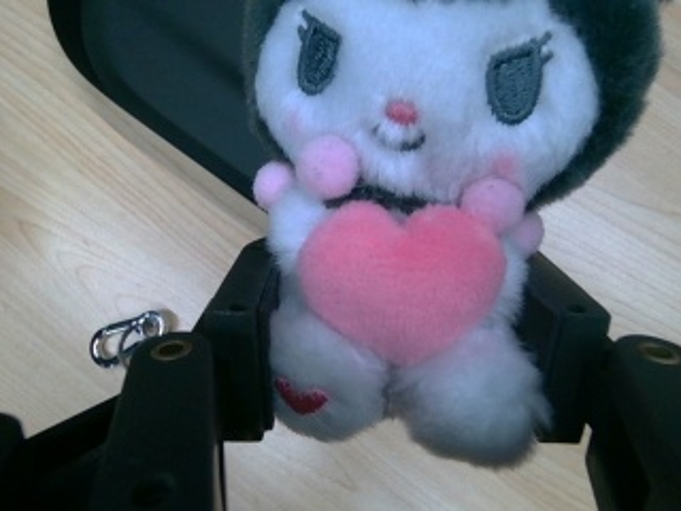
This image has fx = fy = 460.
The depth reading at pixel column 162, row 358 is 0.069 m.
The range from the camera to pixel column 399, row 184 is 0.081 m.
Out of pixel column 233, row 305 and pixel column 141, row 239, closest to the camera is pixel column 233, row 305.
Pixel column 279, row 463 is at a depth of 0.257 m.
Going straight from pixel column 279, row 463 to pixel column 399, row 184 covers 0.222 m.
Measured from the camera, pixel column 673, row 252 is 0.253 m away.
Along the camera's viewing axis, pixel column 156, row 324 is 0.261 m out.
